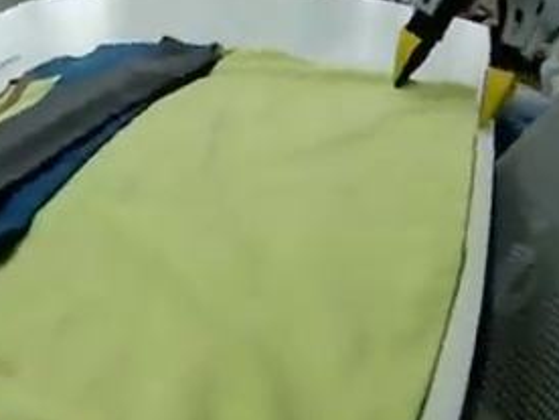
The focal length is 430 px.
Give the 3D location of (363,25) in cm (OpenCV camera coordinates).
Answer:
(10.8, -24.4, 51.3)

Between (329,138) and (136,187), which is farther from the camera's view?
(329,138)

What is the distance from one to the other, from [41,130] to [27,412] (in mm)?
211

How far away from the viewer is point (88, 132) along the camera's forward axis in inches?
10.79

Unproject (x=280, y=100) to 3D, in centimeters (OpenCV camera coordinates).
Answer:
(0.1, -8.2, 31.2)

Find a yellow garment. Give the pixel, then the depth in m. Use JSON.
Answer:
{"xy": [225, 272], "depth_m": 0.179}

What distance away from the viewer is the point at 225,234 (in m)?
0.197

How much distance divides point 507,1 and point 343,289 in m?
0.270

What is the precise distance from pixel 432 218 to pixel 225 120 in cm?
15.1

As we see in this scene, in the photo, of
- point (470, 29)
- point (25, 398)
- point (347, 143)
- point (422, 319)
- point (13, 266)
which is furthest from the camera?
point (470, 29)

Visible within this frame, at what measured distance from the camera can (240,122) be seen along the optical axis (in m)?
0.283

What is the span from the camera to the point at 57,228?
0.201 metres

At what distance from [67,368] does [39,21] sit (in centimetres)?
78.0

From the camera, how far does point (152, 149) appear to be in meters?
0.257

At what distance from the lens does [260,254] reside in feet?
0.615

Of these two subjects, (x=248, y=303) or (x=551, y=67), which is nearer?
(x=248, y=303)

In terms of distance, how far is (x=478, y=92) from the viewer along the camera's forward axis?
34.3 cm

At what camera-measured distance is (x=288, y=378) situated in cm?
14.0
